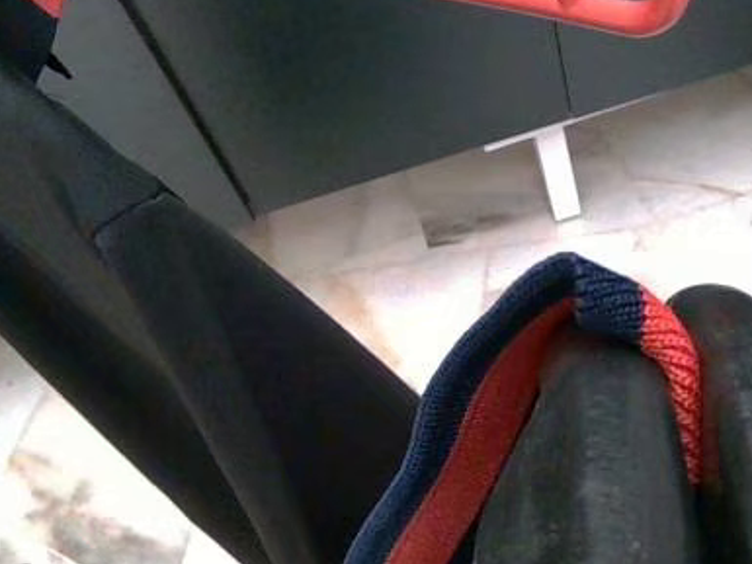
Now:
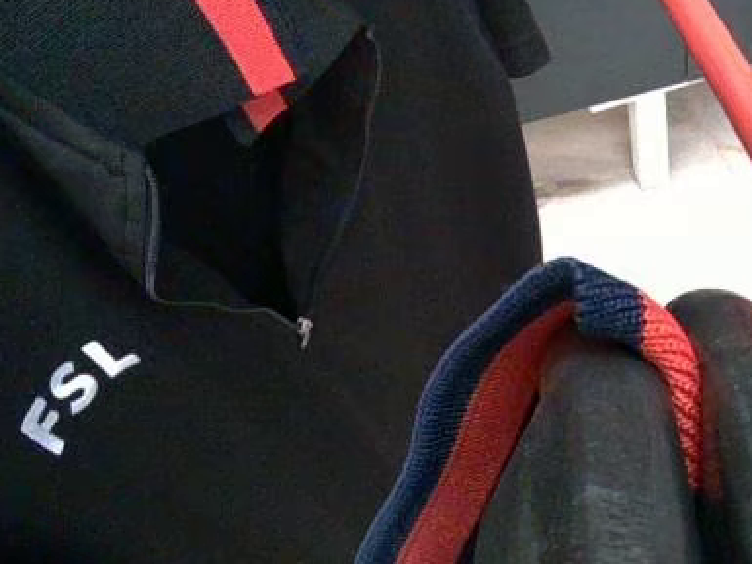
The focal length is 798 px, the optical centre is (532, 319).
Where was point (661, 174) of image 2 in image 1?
[573, 205]
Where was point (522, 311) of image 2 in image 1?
on the gripper
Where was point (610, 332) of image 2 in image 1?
on the gripper
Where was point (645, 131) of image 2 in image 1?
[551, 165]
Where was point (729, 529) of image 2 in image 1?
on the gripper
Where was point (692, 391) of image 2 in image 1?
on the gripper
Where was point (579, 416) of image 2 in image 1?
on the gripper
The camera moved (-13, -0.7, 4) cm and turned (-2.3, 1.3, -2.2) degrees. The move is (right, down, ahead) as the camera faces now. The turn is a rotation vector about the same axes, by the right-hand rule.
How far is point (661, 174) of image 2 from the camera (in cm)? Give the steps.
Same point in image 1: (573, 205)
Lens distortion: small
Corrected for the turn = (573, 205) rotated by (2.3, -1.3, 2.2) degrees = (560, 174)
Parallax in x = 560 - 661 = -101 px
Pixels from centre = 560 - 532 = 28 px
Depth = (focal length * move right - pixels from centre * move ahead) / parallax = (798 * (-13) - 28 * 4) / (-101) = (-10374 - 112) / (-101) = -10486 / (-101) = 103.8 cm
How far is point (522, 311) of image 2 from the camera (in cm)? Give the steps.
Same point in image 1: it moves with the camera, so can't triangulate
Depth: about 8.6 cm
